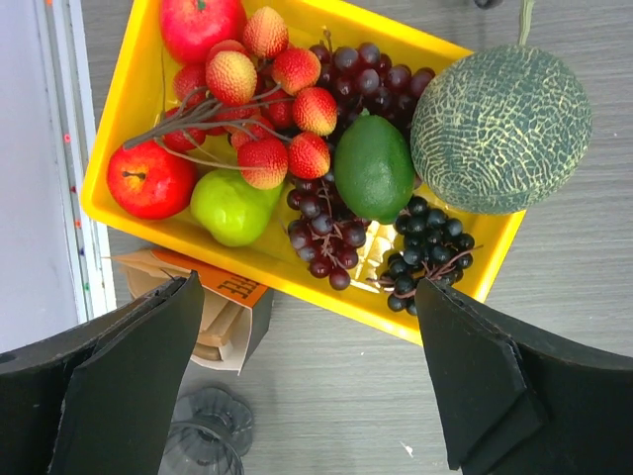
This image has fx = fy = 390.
Operator: How far back from the lens is point (305,385) in cm?
Robot: 43
Operator: Point (88,134) and point (378,312): which one is nearer to the camera?
Robot: point (378,312)
Operator: depth from camera for point (72,167)
Give it in cm.
Robot: 44
Operator: Estimate depth: point (303,188). Give it in cm.
Robot: 34
Operator: Order point (151,111) and point (497,202) by distance to the camera: which is closest?
Robot: point (497,202)
Operator: Checking: how far is point (88,134) from point (303,188) in cm?
Robot: 25
